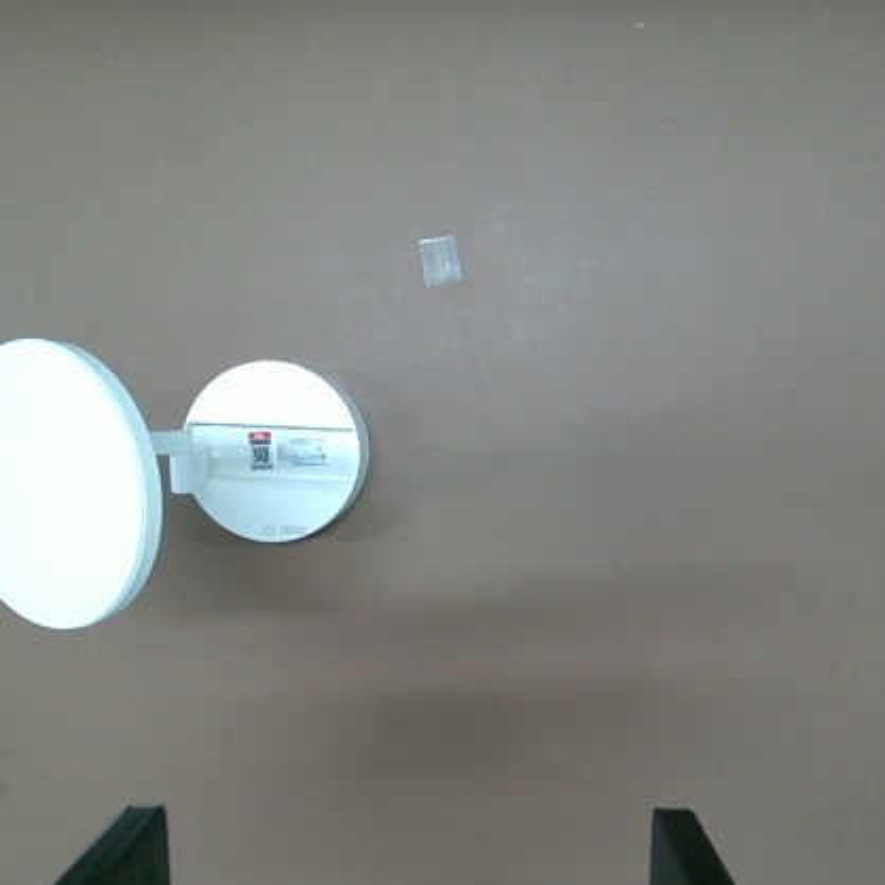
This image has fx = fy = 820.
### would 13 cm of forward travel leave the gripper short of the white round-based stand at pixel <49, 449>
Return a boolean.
True

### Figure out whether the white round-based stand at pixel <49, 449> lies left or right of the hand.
My answer: left.

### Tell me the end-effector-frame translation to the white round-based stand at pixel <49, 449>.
It's 15.4 cm left, 7.5 cm up and 16.6 cm forward in the gripper's frame.

